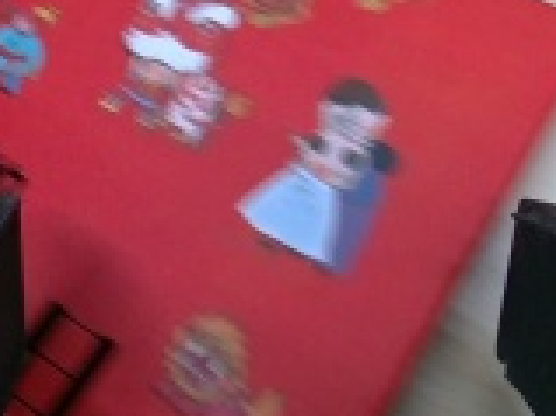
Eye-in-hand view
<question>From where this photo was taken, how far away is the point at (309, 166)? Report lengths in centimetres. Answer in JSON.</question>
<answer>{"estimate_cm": 11.4}</answer>
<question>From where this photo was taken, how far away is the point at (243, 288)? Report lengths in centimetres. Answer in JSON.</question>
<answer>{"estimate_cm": 10.7}</answer>
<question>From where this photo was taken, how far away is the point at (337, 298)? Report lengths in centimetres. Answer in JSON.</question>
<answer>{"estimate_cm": 10.6}</answer>
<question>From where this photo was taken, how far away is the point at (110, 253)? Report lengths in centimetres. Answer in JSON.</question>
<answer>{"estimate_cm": 10.8}</answer>
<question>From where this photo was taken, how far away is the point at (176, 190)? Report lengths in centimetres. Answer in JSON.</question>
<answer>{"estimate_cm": 11.3}</answer>
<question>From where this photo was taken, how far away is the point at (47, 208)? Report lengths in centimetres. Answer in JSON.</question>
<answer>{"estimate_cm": 11.1}</answer>
